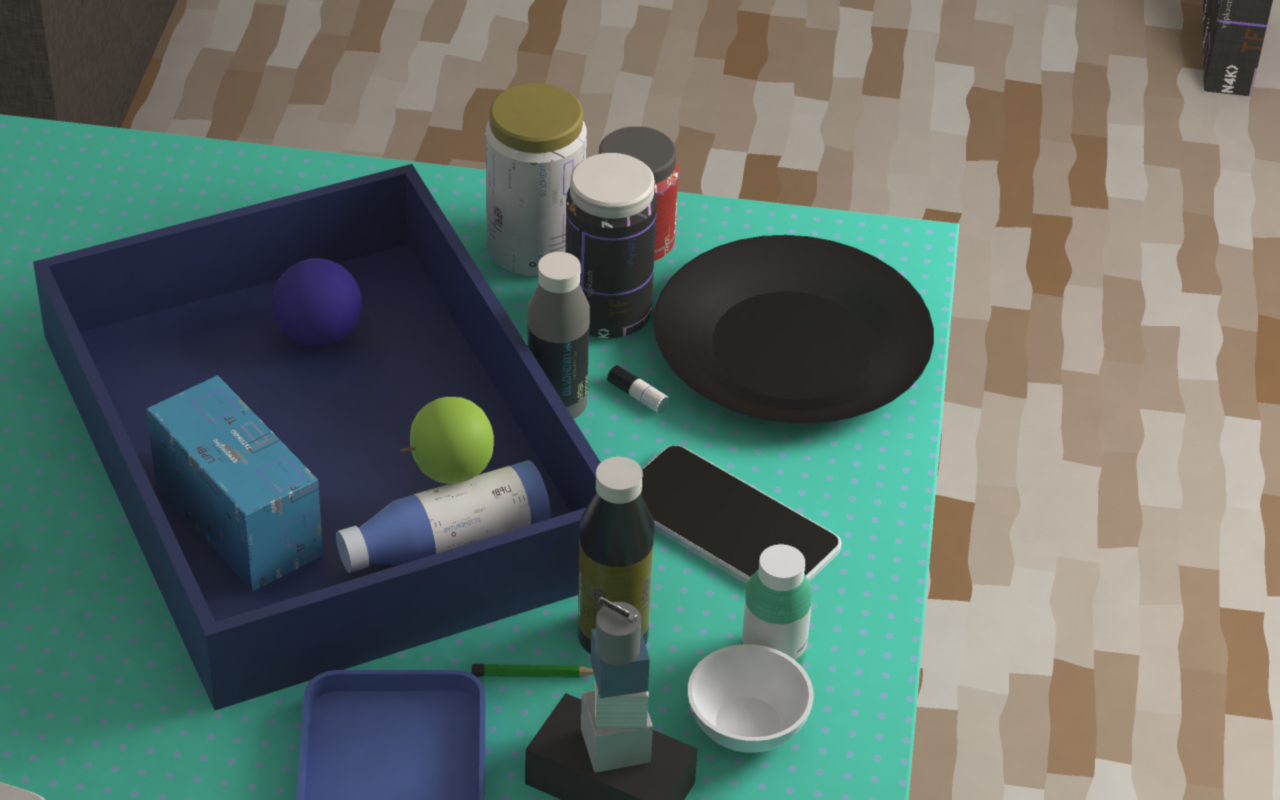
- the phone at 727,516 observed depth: 1.99 m
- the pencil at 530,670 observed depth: 1.88 m
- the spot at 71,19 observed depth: 3.17 m
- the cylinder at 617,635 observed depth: 1.70 m
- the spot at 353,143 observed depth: 3.43 m
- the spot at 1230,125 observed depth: 3.51 m
